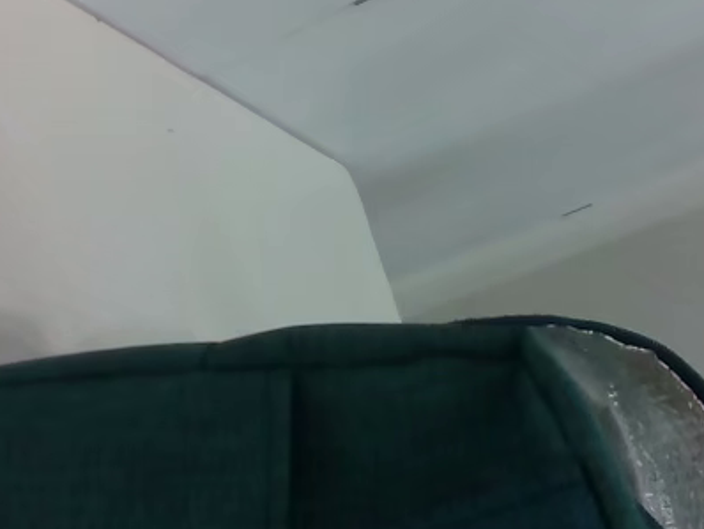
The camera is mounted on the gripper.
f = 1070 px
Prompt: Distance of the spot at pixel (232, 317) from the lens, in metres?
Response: Approximately 0.54 m.

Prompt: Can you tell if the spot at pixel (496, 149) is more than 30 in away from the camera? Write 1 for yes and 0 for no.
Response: 1

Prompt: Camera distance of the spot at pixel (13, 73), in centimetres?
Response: Approximately 44 cm.

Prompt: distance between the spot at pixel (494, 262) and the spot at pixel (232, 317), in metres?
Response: Approximately 0.83 m.

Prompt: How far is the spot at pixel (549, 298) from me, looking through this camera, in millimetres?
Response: Approximately 1440 mm.

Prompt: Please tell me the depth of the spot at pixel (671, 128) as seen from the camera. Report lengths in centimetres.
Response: Approximately 99 cm.

